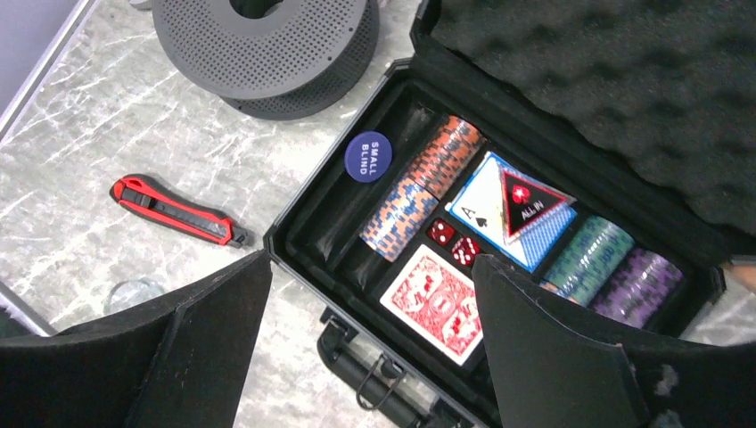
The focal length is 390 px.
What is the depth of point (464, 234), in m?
0.35
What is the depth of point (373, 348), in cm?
37.0
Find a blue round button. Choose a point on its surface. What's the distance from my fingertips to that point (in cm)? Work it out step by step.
Where the fingertips would meet: pixel (370, 260), depth: about 14.9 cm
Blue round button: pixel (368, 149), depth: about 35.0 cm
Forward = object depth - fingertip depth = 35.0 - 14.9 = 20.1 cm
Right of the fingertips: about -0.9 cm
Down from the fingertips: about -7.5 cm
Total distance = sqrt(forward^2 + right^2 + down^2) = sqrt(20.1^2 + (-0.9)^2 + (-7.5)^2) = 21.5 cm
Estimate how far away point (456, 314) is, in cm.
34.0
